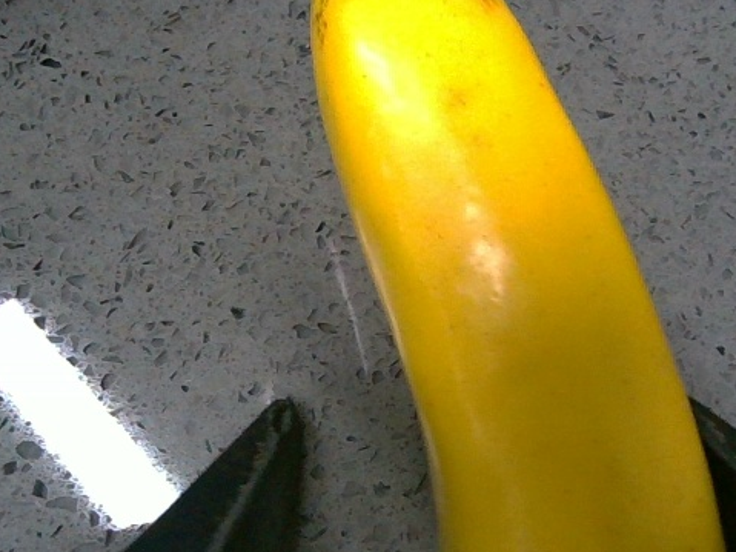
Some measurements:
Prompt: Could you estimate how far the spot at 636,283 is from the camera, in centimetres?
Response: 7.9 centimetres

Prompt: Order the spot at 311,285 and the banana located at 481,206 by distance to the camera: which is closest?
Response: The banana located at 481,206

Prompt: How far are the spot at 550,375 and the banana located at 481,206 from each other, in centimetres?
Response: 2.2 centimetres

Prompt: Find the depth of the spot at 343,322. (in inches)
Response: 4.5 inches

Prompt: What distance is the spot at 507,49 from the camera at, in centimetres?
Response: 8.3 centimetres

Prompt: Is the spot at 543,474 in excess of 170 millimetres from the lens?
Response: No

